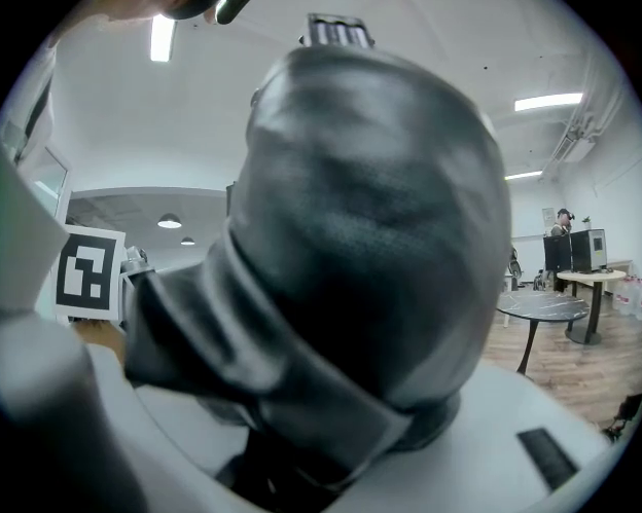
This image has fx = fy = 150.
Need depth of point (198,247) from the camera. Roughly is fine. 14 ft
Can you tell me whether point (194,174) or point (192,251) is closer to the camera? Point (194,174)
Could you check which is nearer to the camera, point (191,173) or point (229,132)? Point (191,173)
